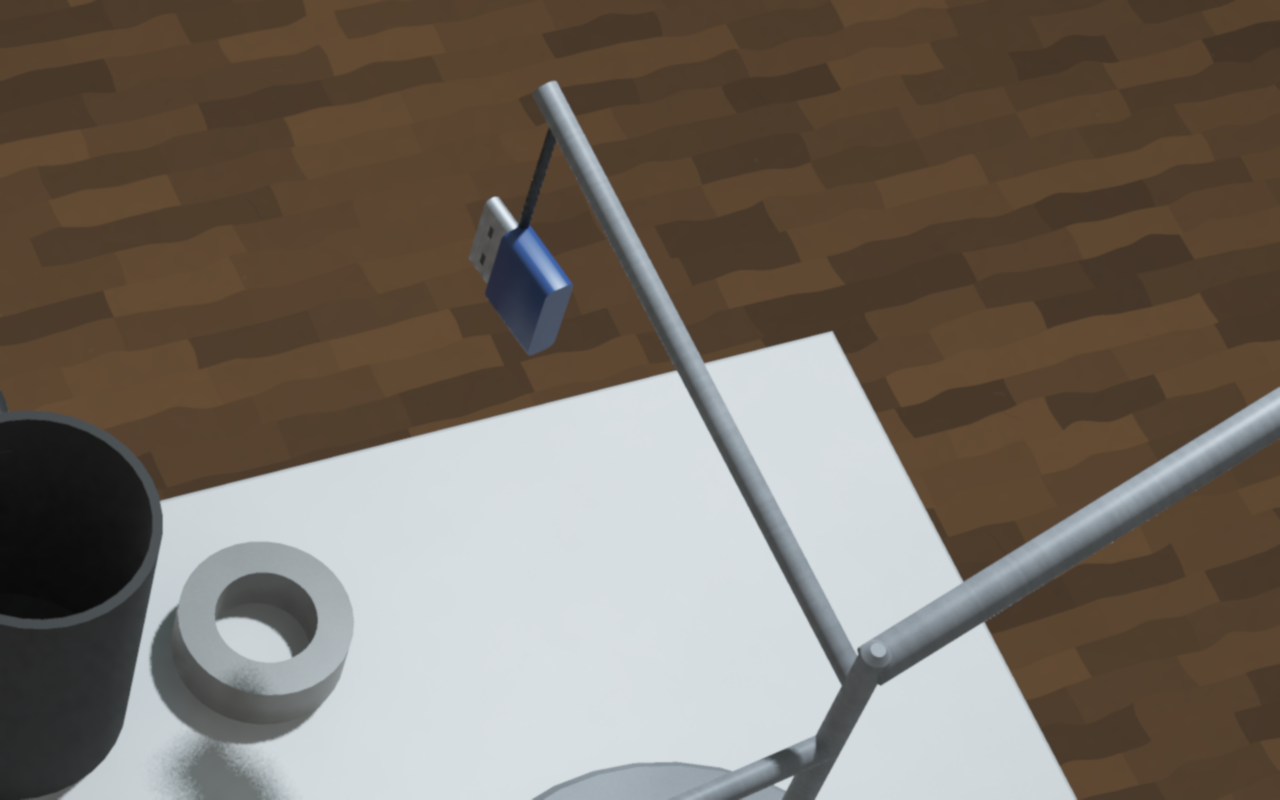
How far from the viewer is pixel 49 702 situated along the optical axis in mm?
1065

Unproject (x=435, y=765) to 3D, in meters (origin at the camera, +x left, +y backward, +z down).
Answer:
(0.063, -1.149, 0.113)

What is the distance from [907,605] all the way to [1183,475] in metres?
0.269

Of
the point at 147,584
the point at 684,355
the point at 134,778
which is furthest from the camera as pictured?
the point at 134,778

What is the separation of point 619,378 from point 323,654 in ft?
3.844

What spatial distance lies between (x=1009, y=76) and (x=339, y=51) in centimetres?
45.8

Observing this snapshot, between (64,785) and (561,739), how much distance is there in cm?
15.6

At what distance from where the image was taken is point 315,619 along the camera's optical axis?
3.777 feet

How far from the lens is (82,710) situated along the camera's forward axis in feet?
3.541

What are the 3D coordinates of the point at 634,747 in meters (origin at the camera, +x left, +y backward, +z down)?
(0.002, -1.168, 0.109)

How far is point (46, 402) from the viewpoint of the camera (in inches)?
86.90

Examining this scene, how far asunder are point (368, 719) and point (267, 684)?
0.039 meters

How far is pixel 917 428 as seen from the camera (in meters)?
2.333

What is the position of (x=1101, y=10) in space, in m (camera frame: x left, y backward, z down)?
(-0.319, -2.563, -0.269)

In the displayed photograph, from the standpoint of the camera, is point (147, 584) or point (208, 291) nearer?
point (147, 584)

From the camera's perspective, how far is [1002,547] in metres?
2.296

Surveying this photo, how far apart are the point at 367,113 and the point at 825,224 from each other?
0.999 ft

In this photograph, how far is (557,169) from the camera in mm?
2385

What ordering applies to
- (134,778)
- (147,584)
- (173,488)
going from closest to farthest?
(147,584) → (134,778) → (173,488)

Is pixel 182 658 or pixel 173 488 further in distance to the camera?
pixel 173 488

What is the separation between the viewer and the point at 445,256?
2.329m

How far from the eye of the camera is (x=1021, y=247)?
243.2 cm
